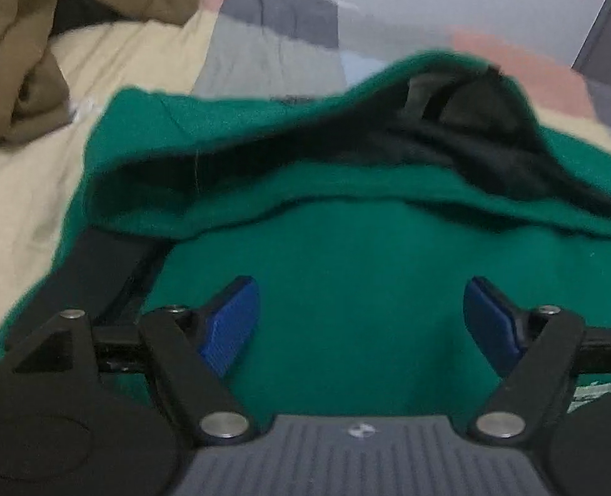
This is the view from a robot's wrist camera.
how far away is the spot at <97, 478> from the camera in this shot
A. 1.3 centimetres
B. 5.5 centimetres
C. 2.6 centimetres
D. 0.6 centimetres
B
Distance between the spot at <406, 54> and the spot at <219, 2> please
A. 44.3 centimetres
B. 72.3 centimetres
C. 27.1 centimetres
C
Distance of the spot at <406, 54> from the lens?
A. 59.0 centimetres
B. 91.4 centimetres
A
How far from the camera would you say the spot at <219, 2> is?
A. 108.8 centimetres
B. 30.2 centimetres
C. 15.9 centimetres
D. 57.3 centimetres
D
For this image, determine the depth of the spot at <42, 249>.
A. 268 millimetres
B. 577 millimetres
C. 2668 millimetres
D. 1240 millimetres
A
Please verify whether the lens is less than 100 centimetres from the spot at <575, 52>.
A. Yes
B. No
B
